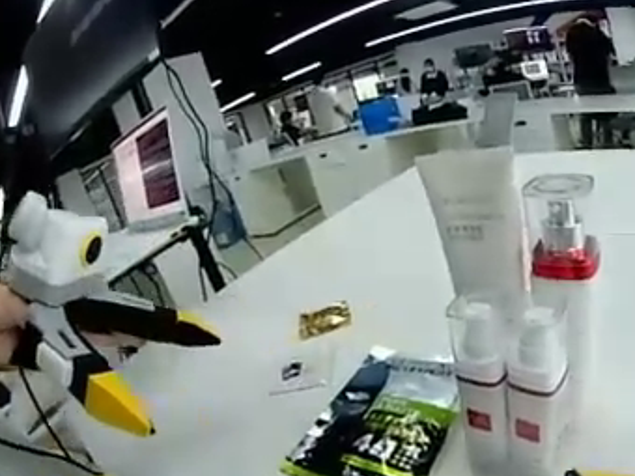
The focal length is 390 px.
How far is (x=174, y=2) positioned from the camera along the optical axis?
131.89 inches

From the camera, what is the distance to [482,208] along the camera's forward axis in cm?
20.9

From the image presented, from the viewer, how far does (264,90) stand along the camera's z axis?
18.897 feet

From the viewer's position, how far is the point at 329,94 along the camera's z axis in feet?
15.68

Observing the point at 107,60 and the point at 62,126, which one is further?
the point at 62,126

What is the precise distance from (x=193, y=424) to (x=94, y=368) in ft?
0.63

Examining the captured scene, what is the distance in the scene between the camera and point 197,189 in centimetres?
418.2

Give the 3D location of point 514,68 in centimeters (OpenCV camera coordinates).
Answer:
(244.4, -230.8, 432.0)

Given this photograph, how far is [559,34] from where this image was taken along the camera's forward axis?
3809 mm

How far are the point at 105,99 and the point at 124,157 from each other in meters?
0.23

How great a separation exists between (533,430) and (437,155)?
0.16 meters

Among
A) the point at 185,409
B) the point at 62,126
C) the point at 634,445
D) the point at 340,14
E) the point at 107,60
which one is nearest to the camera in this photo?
the point at 634,445

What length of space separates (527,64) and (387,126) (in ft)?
9.30

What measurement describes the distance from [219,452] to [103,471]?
15.4cm

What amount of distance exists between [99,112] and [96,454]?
687 mm

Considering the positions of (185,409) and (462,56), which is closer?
(185,409)

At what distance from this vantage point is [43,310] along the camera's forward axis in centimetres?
23.7

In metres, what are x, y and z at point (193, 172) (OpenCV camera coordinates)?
(-1.359, -0.750, 4.177)

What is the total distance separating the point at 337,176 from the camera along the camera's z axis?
310.4 centimetres

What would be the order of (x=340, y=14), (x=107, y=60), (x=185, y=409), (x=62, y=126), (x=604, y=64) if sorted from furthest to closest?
1. (x=340, y=14)
2. (x=604, y=64)
3. (x=62, y=126)
4. (x=107, y=60)
5. (x=185, y=409)

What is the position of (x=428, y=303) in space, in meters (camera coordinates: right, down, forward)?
(0.128, 0.073, 0.437)

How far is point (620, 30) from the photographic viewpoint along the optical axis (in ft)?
12.30
